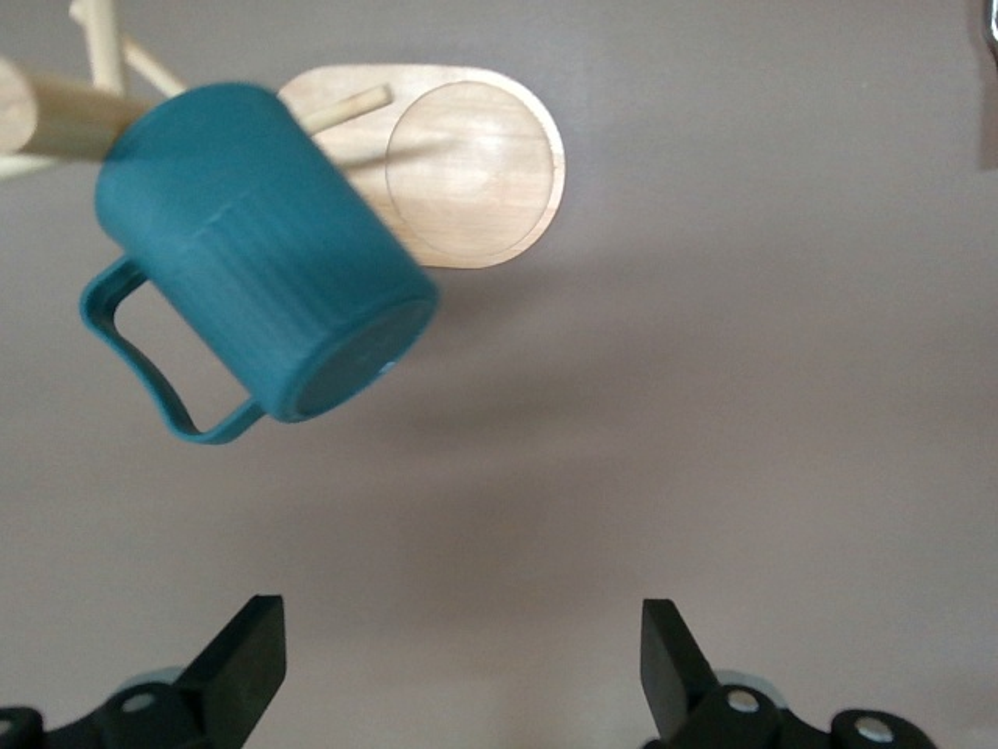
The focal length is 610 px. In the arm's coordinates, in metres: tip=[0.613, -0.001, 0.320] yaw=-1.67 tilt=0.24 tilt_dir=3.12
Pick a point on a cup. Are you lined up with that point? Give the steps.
Cup: at (226, 211)
Going straight down, the gripper lands at: (481, 327)
Offset right in the image ≈ -0.072 m
Offset up in the image ≈ 0.103 m
Image right, in the arm's axes = (cos(yaw), sin(yaw)) = (cos(-1.67), sin(-1.67)) = (-0.099, -0.995)
Image up, in the arm's axes = (-sin(yaw), cos(yaw)) = (0.995, -0.099)
Move = offset right × image right + offset up × image up = -0.072 × (-0.099, -0.995) + 0.103 × (0.995, -0.099) = (0.110, 0.061) m
New position = tip + move = (0.613, -0.001) + (0.110, 0.061) = (0.723, 0.060) m
Distance to move = √(0.110² + 0.061²) = 0.126 m
Lined up (within 0.02 m)? 0.126 ≥ 0.02, so no
